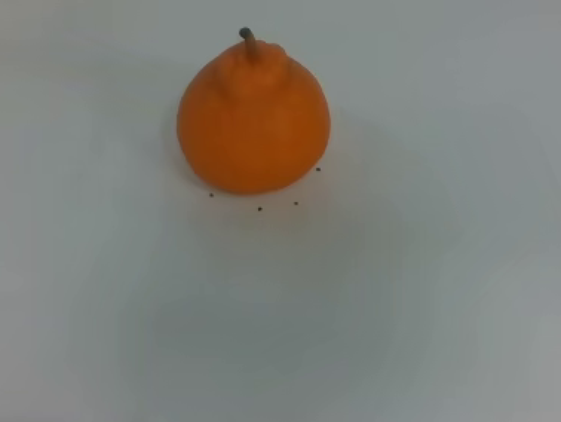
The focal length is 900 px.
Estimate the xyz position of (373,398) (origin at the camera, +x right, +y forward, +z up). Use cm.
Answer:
(4.3, 42.5, -8.8)

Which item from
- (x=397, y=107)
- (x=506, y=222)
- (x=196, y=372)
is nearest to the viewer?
(x=196, y=372)

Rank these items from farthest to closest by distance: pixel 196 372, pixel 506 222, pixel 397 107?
pixel 397 107 → pixel 506 222 → pixel 196 372

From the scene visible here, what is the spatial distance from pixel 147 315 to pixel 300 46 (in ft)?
0.751

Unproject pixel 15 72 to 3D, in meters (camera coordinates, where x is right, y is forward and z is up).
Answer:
(-0.166, 0.564, 0.087)

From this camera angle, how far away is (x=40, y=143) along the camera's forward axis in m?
0.525

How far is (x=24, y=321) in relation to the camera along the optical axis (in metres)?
0.444

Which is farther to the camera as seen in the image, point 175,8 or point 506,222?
point 175,8

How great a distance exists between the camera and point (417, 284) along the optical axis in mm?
470

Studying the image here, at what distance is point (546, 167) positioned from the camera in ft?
1.738

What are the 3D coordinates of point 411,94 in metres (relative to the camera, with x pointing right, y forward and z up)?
(0.082, 0.566, 0.073)

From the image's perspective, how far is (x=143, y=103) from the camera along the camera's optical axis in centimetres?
55.1

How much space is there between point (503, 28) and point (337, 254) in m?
0.231

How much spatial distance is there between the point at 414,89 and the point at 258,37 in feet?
0.359

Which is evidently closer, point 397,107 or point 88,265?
point 88,265

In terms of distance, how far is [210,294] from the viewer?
0.460 metres

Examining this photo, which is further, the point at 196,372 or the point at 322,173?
the point at 322,173

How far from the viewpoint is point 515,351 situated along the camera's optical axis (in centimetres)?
44.7

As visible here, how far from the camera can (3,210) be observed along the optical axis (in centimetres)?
49.1

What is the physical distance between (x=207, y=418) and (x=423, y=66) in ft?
0.928

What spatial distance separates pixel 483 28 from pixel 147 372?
0.336 m

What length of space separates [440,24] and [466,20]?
0.019m

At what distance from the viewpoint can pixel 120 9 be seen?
2.001ft
